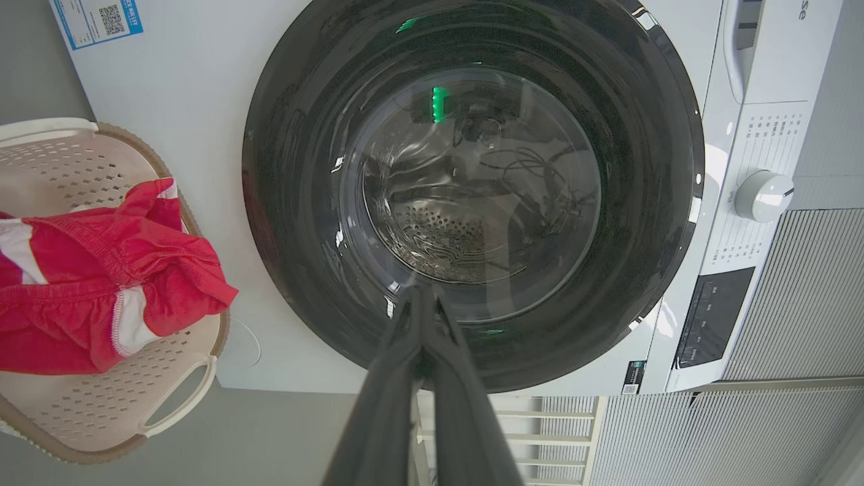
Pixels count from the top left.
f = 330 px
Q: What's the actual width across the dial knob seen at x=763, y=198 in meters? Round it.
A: Approx. 0.05 metres.
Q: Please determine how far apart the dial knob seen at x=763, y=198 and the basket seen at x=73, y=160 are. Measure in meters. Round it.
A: Approx. 0.65 metres.
